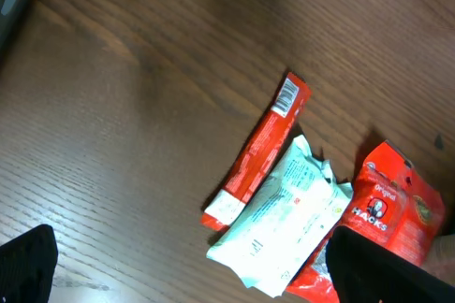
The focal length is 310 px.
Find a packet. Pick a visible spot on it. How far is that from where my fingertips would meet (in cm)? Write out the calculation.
Where the fingertips would meet: pixel (186, 243), depth ≈ 9.5 cm
Packet: pixel (282, 226), depth ≈ 25.9 cm
Forward = object depth - fingertip depth = 25.9 - 9.5 = 16.4 cm
Right of the fingertips ≈ 8.0 cm
Down from the fingertips ≈ 4.4 cm
Straight-line distance = √(forward² + right² + down²) = √(16.4² + 8.0² + 4.4²) = 18.8 cm
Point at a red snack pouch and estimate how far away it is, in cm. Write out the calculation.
Position in the image: (256, 158)
Edge pixels: (214, 228), (303, 82)
Size in the image = √((303 - 214)² + (228 - 82)²) = 171 px
Physical size ≈ 15.4 cm
Depth = focal length · physical size / size in the image = 310 · 15.4 / 171 = 27.9 cm
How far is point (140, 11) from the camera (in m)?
0.253
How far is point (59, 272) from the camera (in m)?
0.251
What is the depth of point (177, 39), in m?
0.260
